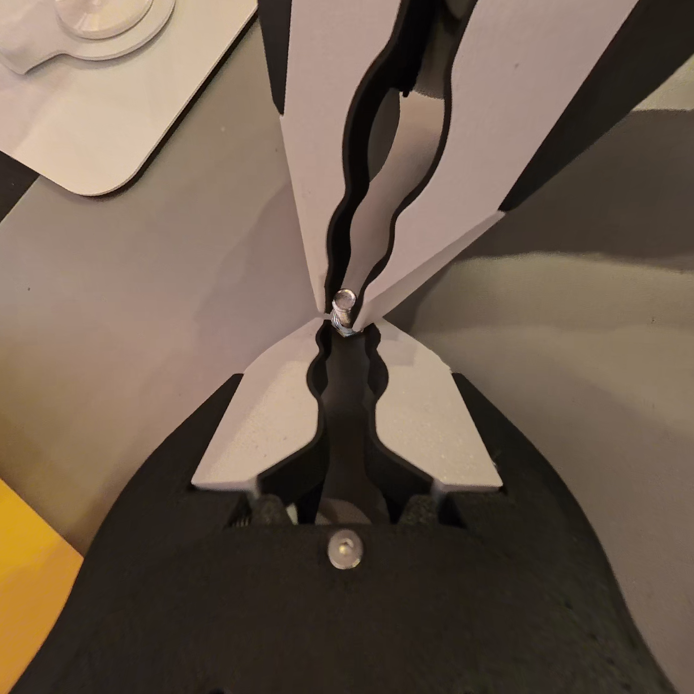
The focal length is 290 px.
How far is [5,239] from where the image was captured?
16.8cm

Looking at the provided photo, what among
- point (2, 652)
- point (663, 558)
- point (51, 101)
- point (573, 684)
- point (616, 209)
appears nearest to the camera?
point (573, 684)

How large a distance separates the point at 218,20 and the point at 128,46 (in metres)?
0.055

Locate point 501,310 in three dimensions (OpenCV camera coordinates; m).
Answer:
(0.076, -0.018, 0.142)

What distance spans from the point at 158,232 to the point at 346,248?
12.4 cm

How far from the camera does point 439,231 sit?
79 mm

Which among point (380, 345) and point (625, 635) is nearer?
point (625, 635)

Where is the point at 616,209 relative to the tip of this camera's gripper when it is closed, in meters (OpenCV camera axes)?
(0.134, -0.058, 0.003)

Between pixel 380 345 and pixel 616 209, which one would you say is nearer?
pixel 380 345

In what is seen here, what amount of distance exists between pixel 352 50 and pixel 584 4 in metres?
0.043

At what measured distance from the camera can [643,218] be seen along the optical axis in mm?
144

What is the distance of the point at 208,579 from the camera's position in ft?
0.149

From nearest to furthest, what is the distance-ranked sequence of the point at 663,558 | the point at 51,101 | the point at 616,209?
the point at 663,558 → the point at 616,209 → the point at 51,101

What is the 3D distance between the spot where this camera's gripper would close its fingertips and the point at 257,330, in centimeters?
4.7

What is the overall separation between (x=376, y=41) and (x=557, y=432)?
0.153 m

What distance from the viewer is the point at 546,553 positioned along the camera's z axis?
0.052 metres

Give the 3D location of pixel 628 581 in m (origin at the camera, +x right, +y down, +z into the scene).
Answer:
(0.116, 0.097, 0.120)

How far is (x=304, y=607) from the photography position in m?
0.043

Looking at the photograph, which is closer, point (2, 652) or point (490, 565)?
point (490, 565)

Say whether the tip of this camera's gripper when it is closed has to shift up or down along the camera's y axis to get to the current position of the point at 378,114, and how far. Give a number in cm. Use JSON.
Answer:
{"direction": "up", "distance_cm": 6.3}

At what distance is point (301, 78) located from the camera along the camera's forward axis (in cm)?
7.0

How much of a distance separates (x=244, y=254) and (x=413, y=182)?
0.099m

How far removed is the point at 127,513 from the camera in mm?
58

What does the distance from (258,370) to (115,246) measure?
0.449ft

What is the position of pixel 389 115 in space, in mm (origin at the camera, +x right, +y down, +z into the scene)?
(15, -82, 102)

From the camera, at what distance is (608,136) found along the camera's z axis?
0.497 feet

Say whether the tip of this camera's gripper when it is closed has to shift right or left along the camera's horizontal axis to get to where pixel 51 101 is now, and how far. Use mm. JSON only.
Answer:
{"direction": "left", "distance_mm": 180}
